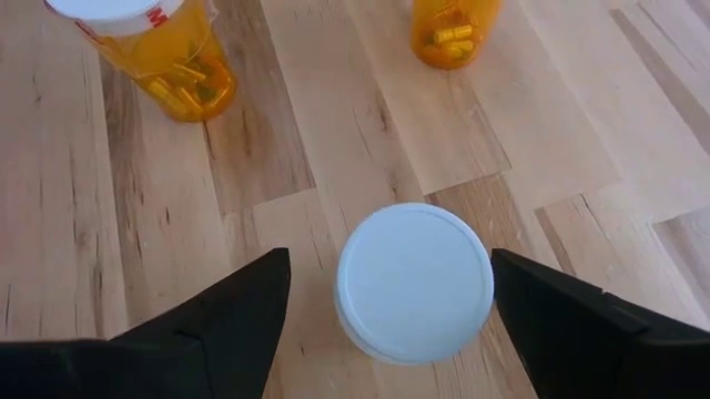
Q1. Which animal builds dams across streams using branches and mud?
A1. a beaver

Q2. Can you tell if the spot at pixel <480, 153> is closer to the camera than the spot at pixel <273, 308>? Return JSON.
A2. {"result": false}

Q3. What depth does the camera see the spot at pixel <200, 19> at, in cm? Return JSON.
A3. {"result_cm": 13}

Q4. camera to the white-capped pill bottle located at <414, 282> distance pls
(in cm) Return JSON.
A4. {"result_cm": 8}

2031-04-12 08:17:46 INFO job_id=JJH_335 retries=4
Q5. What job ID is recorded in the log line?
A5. The job ID recorded is JJH_335.

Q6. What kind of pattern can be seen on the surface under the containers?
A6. wood grain in planks

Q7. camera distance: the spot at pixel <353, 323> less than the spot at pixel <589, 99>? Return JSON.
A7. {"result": true}

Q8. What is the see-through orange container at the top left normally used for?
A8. It is normally used to hold medicine such as pills or capsules.

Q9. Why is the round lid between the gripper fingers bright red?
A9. The round lid between the gripper fingers is white, not bright red.

